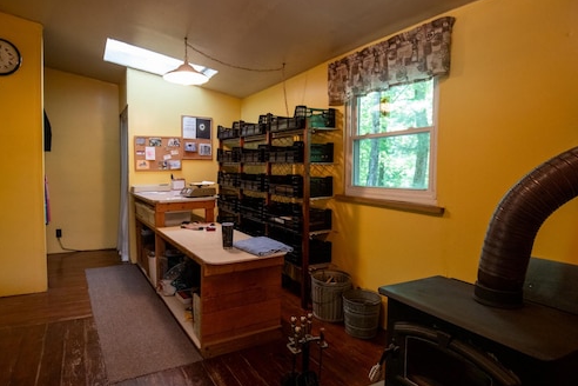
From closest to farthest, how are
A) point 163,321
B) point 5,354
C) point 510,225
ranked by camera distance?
1. point 510,225
2. point 5,354
3. point 163,321

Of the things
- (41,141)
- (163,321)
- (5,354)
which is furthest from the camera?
(41,141)

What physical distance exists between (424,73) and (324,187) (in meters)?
1.23

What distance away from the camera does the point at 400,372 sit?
1.46m

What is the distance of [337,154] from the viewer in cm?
309

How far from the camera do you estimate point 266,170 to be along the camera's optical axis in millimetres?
3862

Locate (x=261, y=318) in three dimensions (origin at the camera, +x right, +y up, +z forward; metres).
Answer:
(-0.20, -0.88, 2.35)

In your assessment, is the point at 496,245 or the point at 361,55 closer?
the point at 496,245

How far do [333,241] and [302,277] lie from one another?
0.46 meters

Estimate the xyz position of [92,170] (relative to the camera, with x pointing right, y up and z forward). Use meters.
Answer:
(-2.95, 0.34, 4.71)

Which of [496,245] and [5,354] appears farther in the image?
[5,354]

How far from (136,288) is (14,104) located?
2.14 meters

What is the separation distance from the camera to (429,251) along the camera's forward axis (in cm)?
234

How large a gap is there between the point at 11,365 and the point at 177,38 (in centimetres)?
283

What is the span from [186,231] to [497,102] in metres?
2.37

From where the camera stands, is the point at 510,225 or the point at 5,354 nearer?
the point at 510,225

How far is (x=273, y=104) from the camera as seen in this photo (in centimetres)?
395

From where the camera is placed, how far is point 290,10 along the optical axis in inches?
89.1

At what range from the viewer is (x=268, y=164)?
3.43 meters

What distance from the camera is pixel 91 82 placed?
15.2 feet

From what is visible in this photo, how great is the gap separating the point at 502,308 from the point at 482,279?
114 millimetres

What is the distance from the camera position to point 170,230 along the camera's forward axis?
2.86 meters

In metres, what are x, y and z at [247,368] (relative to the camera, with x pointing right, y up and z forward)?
(-0.27, -1.08, 2.05)
